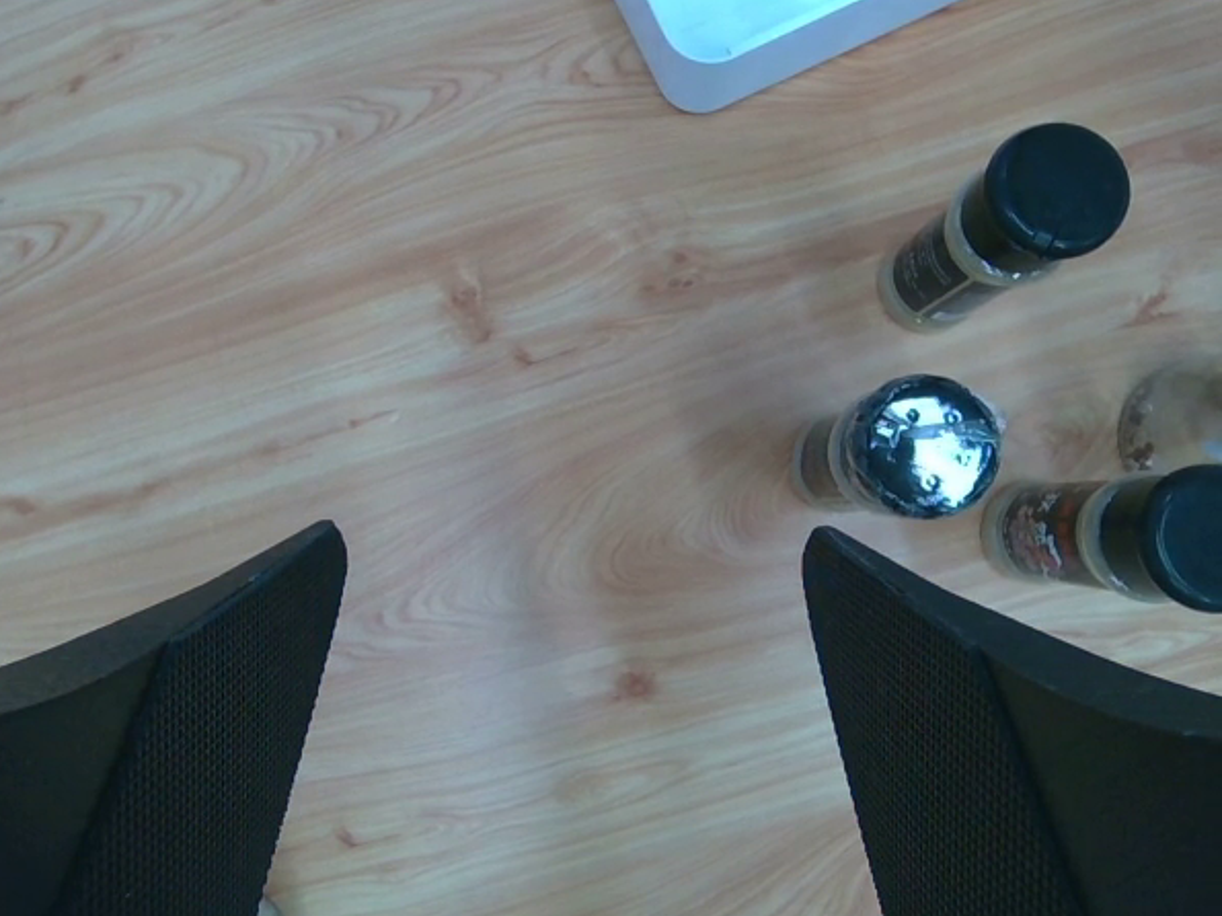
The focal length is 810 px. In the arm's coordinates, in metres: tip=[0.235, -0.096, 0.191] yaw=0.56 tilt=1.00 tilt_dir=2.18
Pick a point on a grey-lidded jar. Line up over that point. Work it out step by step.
Grey-lidded jar: pixel (914, 450)
Where the gripper would land: (603, 546)
Gap right in the picture ≈ 0.089 m
Gap up in the picture ≈ 0.028 m
Picture right, in the arm's axes = (cos(yaw), sin(yaw)) = (cos(0.56), sin(0.56)) = (0.847, 0.531)
Picture up, in the arm's axes = (-sin(yaw), cos(yaw)) = (-0.531, 0.847)
Move = gap right × picture right + gap up × picture up = 0.089 × (0.847, 0.531) + 0.028 × (-0.531, 0.847) = (0.061, 0.071) m
Target = tip + move = (0.235, -0.096) + (0.061, 0.071) = (0.296, -0.025) m
Length of the move = √(0.061² + 0.071²) = 0.094 m
Lined up before the move (within 0.02 m)? 0.094 ≥ 0.02, so no
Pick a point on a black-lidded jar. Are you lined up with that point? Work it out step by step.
Black-lidded jar: pixel (1050, 198)
Where the gripper would land: (603, 546)
Gap right in the picture ≈ 0.131 m
Gap up in the picture ≈ 0.101 m
Picture right, in the arm's axes = (cos(yaw), sin(yaw)) = (cos(0.56), sin(0.56)) = (0.847, 0.531)
Picture up, in the arm's axes = (-sin(yaw), cos(yaw)) = (-0.531, 0.847)
Move = gap right × picture right + gap up × picture up = 0.131 × (0.847, 0.531) + 0.101 × (-0.531, 0.847) = (0.057, 0.155) m
Target = tip + move = (0.235, -0.096) + (0.057, 0.155) = (0.292, 0.059) m
Length of the move = √(0.057² + 0.155²) = 0.165 m
Lined up (within 0.02 m)? 0.165 ≥ 0.02, so no
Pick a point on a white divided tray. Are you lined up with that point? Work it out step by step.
White divided tray: pixel (726, 13)
Where the gripper would land: (603, 546)
Gap right in the picture ≈ 0.052 m
Gap up in the picture ≈ 0.230 m
Picture right, in the arm's axes = (cos(yaw), sin(yaw)) = (cos(0.56), sin(0.56)) = (0.847, 0.531)
Picture up, in the arm's axes = (-sin(yaw), cos(yaw)) = (-0.531, 0.847)
Move = gap right × picture right + gap up × picture up = 0.052 × (0.847, 0.531) + 0.230 × (-0.531, 0.847) = (-0.078, 0.222) m
Target = tip + move = (0.235, -0.096) + (-0.078, 0.222) = (0.157, 0.126) m
Length of the move = √((-0.078)² + 0.222²) = 0.235 m
Lined up (within 0.02 m)? 0.235 ≥ 0.02, so no
